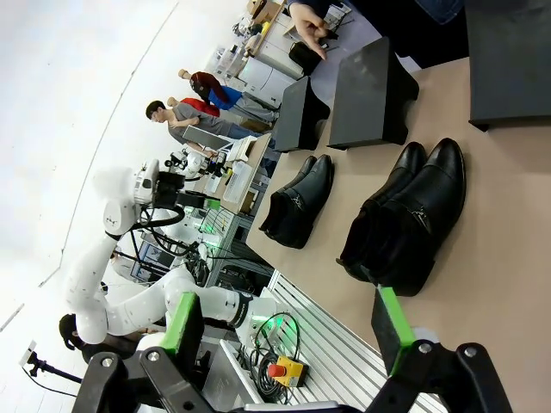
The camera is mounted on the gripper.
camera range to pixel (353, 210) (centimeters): 68.8
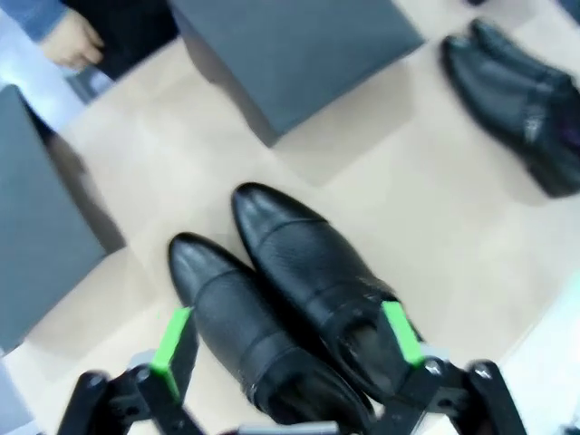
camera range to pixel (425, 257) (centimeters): 33.7
